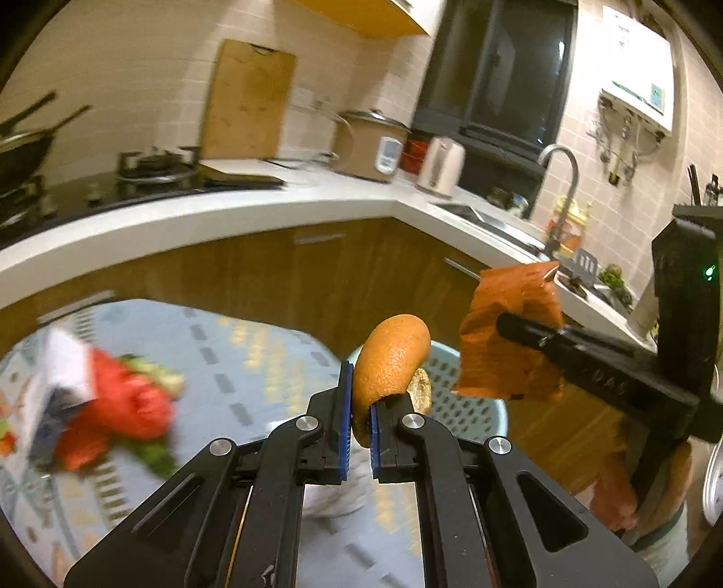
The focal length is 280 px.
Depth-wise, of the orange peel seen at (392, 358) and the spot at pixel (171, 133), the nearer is the orange peel seen at (392, 358).
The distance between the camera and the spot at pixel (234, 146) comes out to 79.4 centimeters.
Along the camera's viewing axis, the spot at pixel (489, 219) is 98.1 centimeters out.
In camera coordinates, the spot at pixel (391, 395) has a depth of 9.4 centimeters.
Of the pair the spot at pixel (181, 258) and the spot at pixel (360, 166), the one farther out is the spot at pixel (360, 166).
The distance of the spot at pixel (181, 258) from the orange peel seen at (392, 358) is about 40.0 centimeters.
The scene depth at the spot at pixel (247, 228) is 42.7 centimeters.
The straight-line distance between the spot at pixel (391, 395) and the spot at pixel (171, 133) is 97.8 centimeters.
